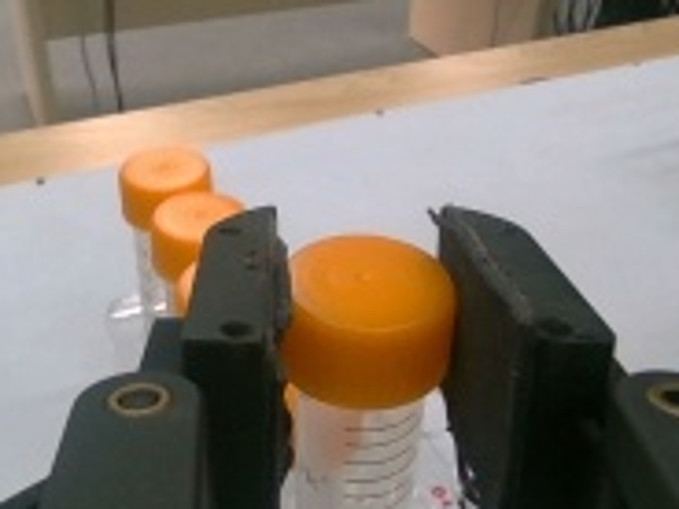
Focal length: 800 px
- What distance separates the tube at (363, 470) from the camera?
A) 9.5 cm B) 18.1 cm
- A
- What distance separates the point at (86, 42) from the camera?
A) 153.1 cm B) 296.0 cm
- A
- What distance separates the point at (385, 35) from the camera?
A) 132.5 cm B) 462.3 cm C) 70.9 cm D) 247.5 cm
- D
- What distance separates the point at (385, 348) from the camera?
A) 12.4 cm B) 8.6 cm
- B
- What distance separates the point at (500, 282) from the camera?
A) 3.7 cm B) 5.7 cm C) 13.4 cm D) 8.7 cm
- D
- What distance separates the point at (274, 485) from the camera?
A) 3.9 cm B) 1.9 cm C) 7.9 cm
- C
